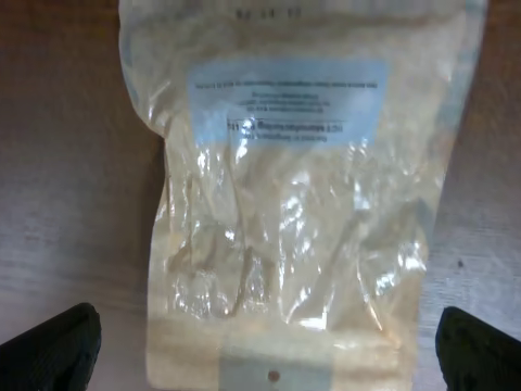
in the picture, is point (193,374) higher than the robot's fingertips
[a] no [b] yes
[a]

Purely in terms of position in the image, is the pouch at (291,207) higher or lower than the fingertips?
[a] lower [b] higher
[b]

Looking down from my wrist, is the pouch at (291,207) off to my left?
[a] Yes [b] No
[b]

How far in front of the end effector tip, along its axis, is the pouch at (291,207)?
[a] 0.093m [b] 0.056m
[a]

